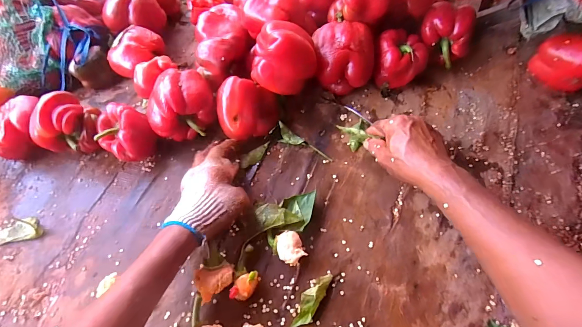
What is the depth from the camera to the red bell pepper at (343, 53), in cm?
50.5
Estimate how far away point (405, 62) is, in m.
0.483
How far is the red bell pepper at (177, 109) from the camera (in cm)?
46.9
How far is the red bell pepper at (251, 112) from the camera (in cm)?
47.3
